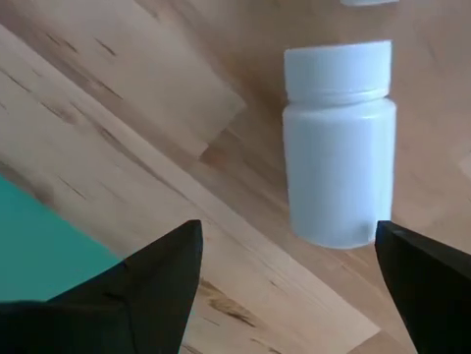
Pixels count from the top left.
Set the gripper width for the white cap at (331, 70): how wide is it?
1.4 centimetres

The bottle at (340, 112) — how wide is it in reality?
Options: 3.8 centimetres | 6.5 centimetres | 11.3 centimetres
3.8 centimetres

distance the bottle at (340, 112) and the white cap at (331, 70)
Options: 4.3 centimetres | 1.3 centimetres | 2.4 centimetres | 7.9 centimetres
1.3 centimetres

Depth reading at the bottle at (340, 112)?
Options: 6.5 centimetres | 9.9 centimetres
9.9 centimetres

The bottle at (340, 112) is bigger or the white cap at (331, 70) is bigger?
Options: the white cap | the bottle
the bottle

